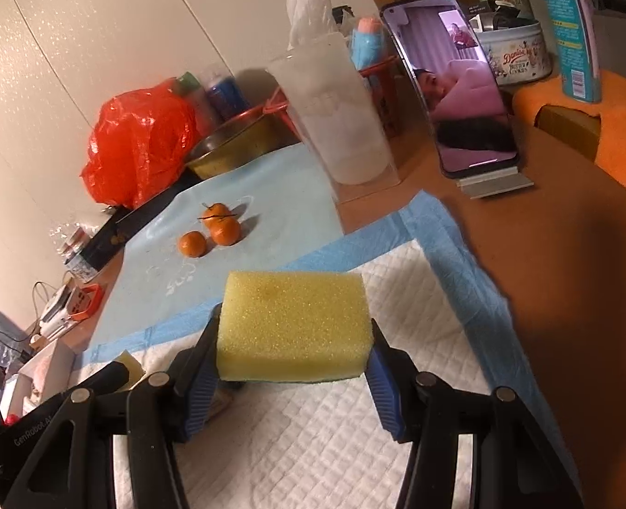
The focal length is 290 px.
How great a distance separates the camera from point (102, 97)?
49.7 cm

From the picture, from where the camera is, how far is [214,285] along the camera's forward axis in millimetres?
278

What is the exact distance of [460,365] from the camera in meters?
0.13

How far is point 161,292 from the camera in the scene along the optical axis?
31.8 centimetres

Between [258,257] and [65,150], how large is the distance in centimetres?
77.0

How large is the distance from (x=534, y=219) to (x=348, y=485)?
208 millimetres

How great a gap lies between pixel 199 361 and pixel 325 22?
38.6cm

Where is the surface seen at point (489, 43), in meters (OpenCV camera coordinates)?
(0.252, -0.286, 0.254)

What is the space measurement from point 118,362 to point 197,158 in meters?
0.36

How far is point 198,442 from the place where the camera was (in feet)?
0.52

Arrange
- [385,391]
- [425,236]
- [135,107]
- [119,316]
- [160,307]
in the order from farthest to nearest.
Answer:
[135,107] > [119,316] > [160,307] > [425,236] > [385,391]

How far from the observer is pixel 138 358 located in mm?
249

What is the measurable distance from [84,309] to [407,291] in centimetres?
54.8

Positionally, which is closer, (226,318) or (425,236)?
(226,318)

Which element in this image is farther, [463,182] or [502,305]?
[463,182]

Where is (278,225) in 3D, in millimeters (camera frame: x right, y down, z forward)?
(-37, -30, 301)

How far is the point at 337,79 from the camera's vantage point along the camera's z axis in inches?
8.00

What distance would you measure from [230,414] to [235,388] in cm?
2.0

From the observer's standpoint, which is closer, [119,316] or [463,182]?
[463,182]

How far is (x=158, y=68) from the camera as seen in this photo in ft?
1.63

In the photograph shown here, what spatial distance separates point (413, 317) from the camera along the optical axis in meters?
0.16

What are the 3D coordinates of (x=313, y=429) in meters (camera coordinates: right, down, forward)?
(0.002, 0.100, 0.141)

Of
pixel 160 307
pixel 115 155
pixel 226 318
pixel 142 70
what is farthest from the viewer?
pixel 142 70
